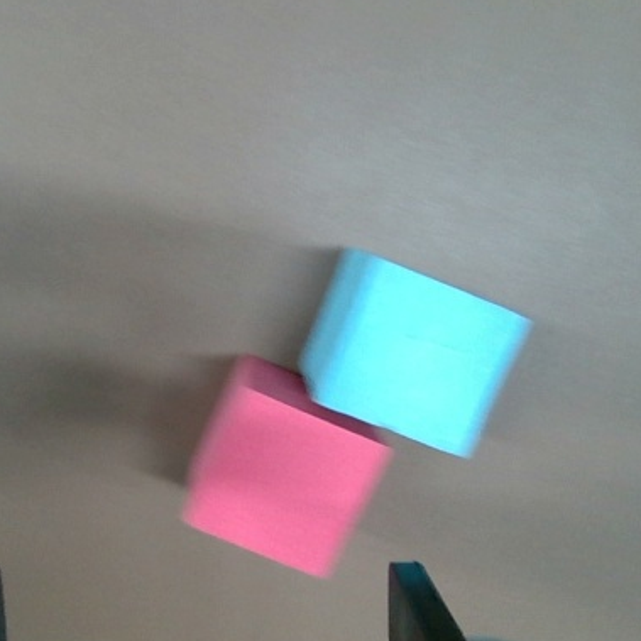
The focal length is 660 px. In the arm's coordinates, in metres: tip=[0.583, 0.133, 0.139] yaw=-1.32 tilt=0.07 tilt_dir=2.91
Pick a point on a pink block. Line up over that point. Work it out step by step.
Pink block: at (288, 471)
Spot straight below the gripper: (216, 454)
Error right in the image ≈ 0.027 m
Error up in the image ≈ -0.007 m
Image right, in the arm's axes = (cos(yaw), sin(yaw)) = (cos(-1.32), sin(-1.32)) = (0.248, -0.969)
Image up, in the arm's axes = (-sin(yaw), cos(yaw)) = (0.969, 0.248)
Move = error right · image right + error up · image up = 0.027 · (0.248, -0.969) + (-0.007) · (0.969, 0.248) = (0.000, -0.028) m
Target = tip + move = (0.583, 0.133) + (0.000, -0.028) = (0.583, 0.105) m
Length of the move = √(0.000² + (-0.028)²) = 0.028 m
Already lined up (within 0.02 m)? 0.028 ≥ 0.02, so no
